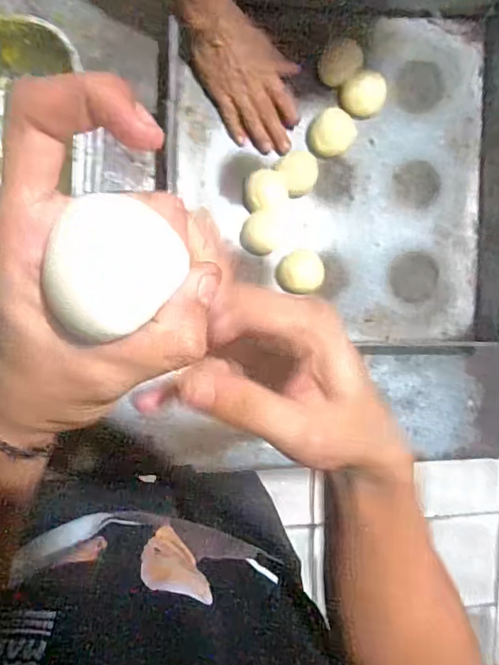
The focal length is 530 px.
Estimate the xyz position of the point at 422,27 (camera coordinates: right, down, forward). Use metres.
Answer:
(0.232, -0.415, 0.775)

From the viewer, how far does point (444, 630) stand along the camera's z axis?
0.353 meters

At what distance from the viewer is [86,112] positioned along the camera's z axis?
168 millimetres

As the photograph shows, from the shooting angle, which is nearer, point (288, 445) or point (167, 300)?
point (167, 300)

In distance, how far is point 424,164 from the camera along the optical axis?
0.786 m

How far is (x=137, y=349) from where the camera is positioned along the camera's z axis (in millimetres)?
181

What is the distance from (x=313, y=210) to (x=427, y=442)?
0.372 m

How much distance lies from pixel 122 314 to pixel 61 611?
291 millimetres

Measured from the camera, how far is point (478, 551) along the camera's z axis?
62.79 inches

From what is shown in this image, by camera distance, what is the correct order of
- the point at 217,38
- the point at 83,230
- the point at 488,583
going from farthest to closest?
the point at 488,583 → the point at 217,38 → the point at 83,230

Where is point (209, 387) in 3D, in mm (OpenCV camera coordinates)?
(-18, 24, 232)

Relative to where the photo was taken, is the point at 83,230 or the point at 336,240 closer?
the point at 83,230

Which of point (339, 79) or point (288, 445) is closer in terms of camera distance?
point (288, 445)

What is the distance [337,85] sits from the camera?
2.438 ft

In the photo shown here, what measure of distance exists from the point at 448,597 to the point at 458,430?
0.472 m

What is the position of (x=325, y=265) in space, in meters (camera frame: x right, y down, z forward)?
(0.103, -0.091, 0.751)

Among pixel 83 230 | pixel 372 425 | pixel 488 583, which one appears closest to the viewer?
pixel 83 230

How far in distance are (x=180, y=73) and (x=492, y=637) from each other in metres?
1.770

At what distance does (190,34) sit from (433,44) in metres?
0.338

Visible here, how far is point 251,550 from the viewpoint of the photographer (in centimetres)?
44.6

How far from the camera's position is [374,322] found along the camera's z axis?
2.529 ft

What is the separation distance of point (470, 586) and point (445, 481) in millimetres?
347

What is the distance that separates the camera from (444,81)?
0.788 metres
